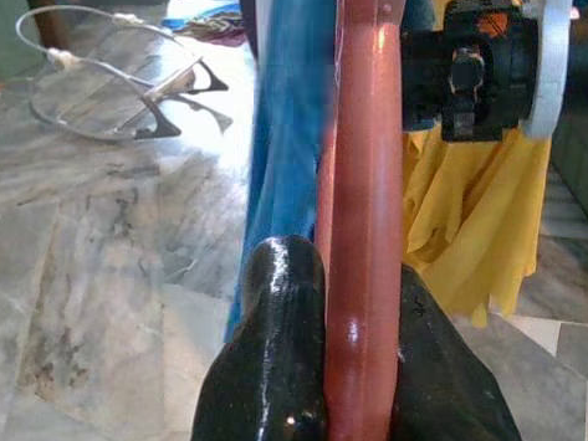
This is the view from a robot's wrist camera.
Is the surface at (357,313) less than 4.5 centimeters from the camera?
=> Nope.
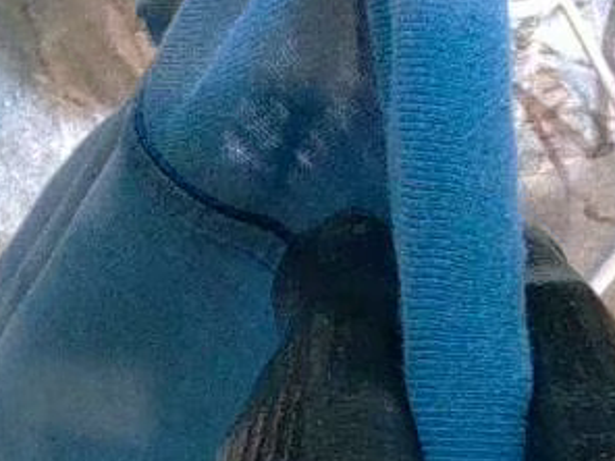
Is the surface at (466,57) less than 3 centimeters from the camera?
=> Nope.
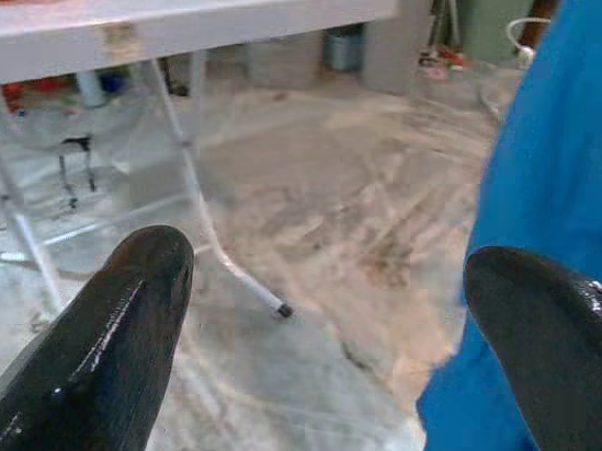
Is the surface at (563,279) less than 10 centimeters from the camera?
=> Yep.
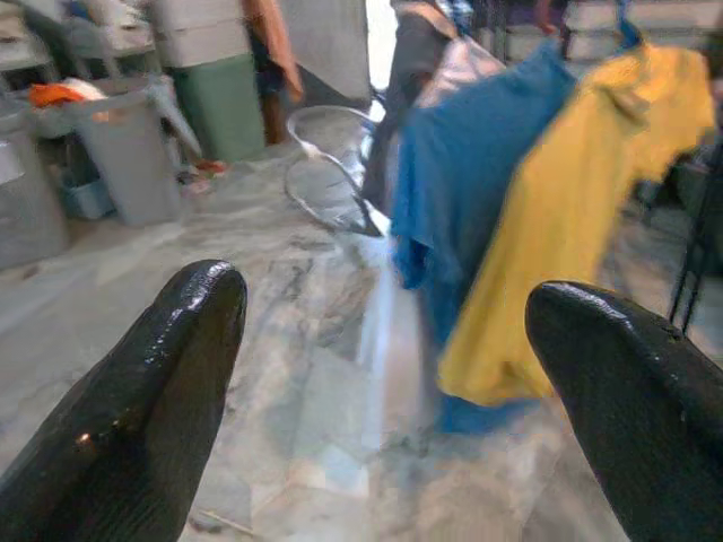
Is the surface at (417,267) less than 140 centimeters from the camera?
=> Yep.
